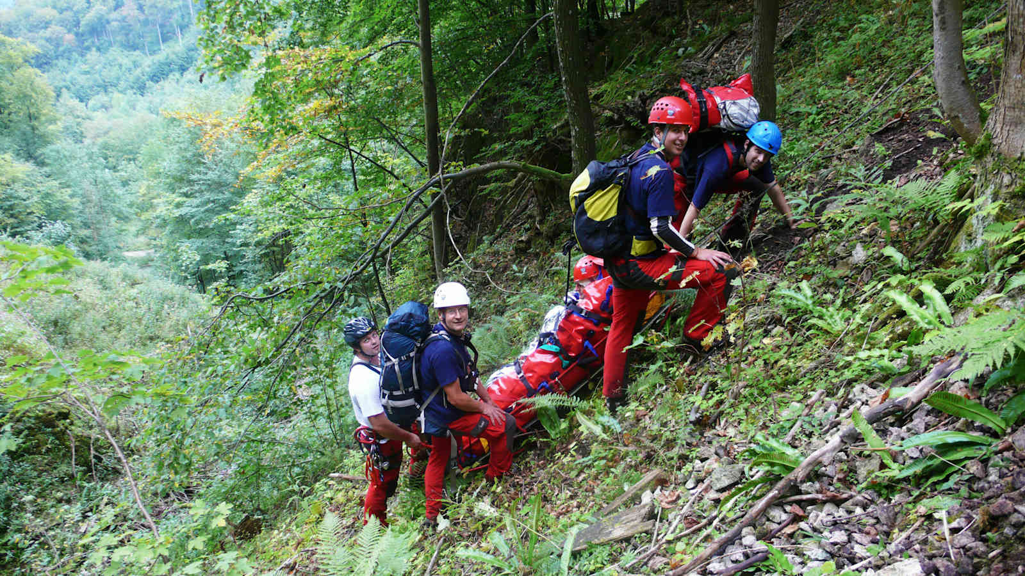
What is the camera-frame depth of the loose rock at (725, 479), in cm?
288.1
